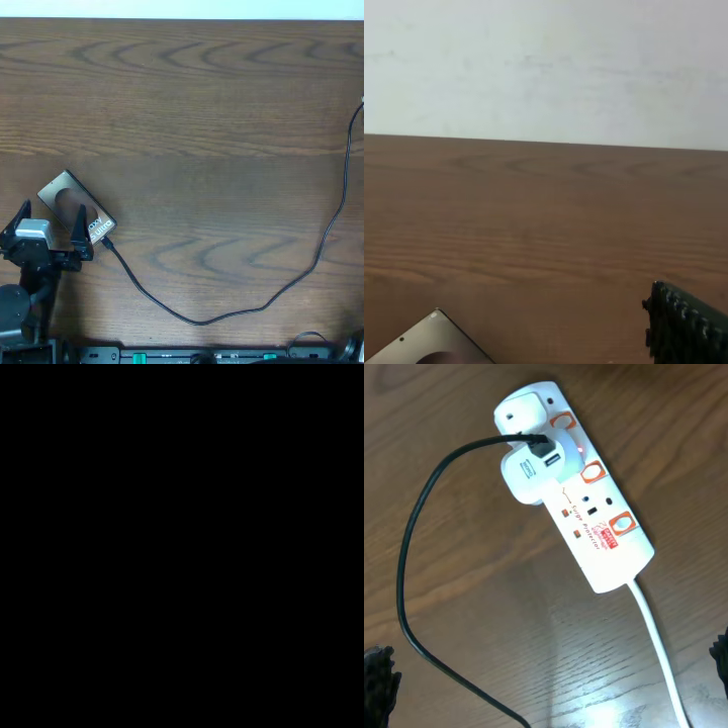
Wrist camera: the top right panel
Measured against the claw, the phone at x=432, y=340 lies left.
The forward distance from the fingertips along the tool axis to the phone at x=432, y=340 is 10.2 centimeters.
